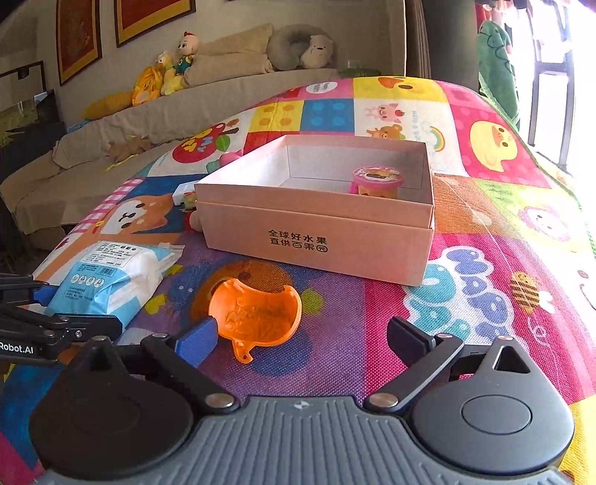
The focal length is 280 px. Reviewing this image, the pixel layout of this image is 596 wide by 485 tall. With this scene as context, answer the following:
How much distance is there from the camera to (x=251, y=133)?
481 millimetres

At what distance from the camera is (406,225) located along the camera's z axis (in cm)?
18.2

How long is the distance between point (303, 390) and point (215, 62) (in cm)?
146.8

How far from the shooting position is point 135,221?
338 mm

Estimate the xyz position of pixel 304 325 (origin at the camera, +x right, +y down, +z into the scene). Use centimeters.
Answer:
(0.2, 4.9, 18.1)

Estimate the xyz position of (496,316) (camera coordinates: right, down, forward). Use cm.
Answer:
(14.2, 4.6, 16.2)

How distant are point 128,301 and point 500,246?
0.335 m

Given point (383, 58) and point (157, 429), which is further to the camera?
point (383, 58)

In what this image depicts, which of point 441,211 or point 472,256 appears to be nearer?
point 472,256

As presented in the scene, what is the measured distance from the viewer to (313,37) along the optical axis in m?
1.026

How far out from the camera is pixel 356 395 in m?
0.134

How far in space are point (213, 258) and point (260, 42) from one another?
132.9cm

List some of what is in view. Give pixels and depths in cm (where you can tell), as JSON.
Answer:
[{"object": "orange toy scoop", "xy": [257, 318]}, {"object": "pink cup", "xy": [376, 182], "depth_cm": 26.6}, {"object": "pink cardboard box", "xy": [316, 239], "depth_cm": 21.2}]

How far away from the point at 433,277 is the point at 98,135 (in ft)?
6.705

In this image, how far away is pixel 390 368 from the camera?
0.484ft

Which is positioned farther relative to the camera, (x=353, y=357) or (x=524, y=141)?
(x=524, y=141)

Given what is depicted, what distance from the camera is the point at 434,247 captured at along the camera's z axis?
237 millimetres

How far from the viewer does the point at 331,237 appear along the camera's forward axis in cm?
20.8
